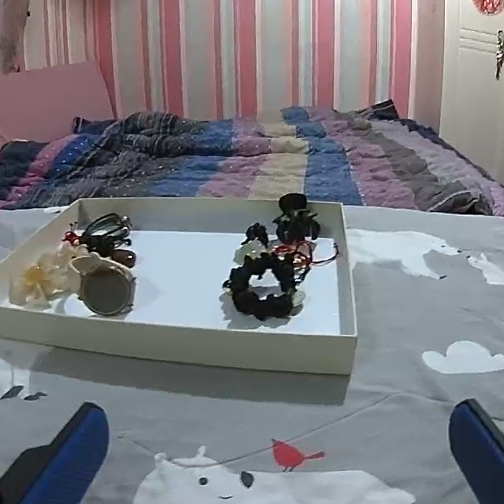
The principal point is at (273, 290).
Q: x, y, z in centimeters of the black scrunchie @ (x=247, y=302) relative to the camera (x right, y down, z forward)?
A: (-2.3, 1.7, 33.2)
